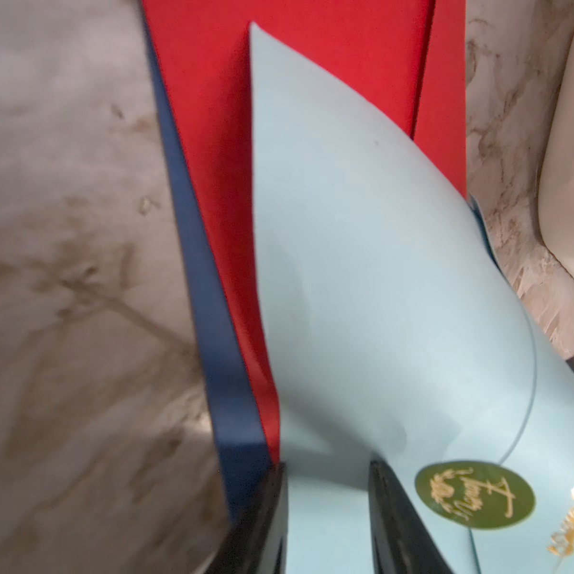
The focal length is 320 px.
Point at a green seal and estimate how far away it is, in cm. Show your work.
Position in the image: (476, 493)
Edge pixels: (418, 494), (534, 494)
Apparent span = 534 − 418 = 116 px
True span ≈ 3.1 cm
Distance from the camera = focal length × true span ÷ apparent span = 320 × 3.1 ÷ 116 = 8.6 cm
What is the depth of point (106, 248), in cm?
6.2
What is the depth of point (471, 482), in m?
0.087
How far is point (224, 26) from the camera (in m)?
0.065
